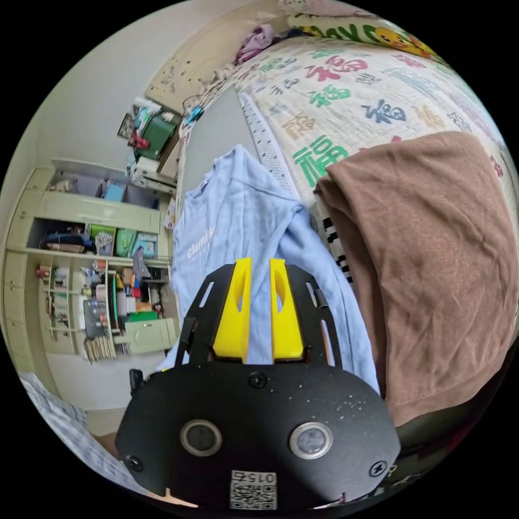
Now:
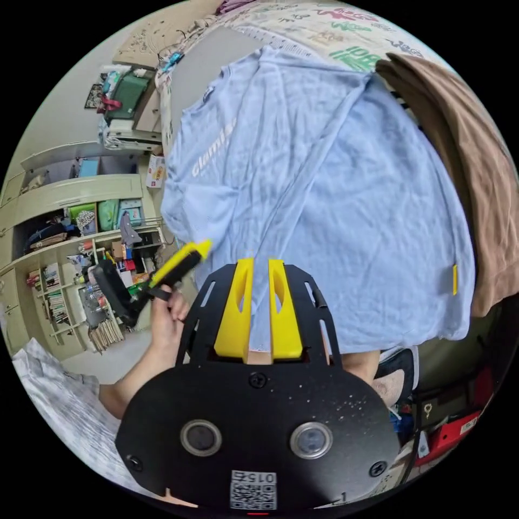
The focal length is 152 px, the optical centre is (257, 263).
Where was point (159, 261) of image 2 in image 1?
[163, 295]
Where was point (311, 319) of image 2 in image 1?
on the gripper
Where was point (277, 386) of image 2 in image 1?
on the gripper
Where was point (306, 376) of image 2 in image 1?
on the gripper
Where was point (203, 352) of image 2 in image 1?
on the gripper
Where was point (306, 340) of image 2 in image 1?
on the gripper
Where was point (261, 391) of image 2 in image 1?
on the gripper
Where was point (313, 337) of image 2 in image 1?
on the gripper
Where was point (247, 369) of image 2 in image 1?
on the gripper
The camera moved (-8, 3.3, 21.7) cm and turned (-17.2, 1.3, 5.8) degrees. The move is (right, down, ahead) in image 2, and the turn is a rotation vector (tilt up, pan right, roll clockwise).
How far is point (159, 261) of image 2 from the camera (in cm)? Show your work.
In image 1: (163, 295)
Lens distortion: too large to triangulate
Depth by eye ≈ 217.7 cm
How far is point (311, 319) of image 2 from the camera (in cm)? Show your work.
In image 1: it moves with the camera, so can't triangulate
Depth by eye ≈ 7.1 cm
